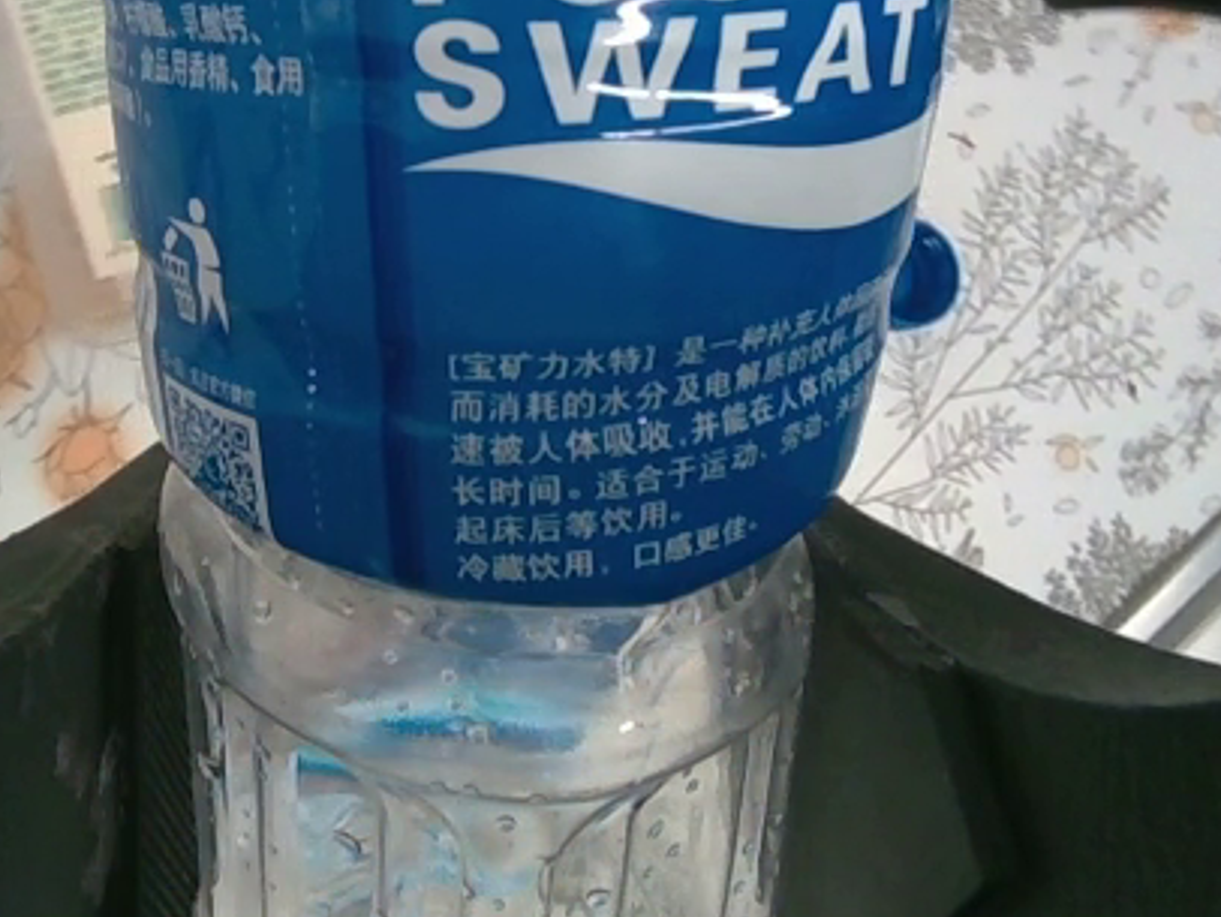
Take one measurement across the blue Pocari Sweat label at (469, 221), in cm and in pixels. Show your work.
Actual size: about 5.2 cm
Endpoints: (132, 224), (908, 219)
Size in the image = sqrt((908 - 132)^2 + (224 - 219)^2) = 776 px
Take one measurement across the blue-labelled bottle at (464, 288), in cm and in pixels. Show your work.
Actual size: about 5.1 cm
Endpoints: (139, 288), (888, 288)
Size in the image = 888 - 139 = 749 px
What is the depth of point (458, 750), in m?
0.082
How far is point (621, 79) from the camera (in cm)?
6.4
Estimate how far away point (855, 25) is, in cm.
6.9
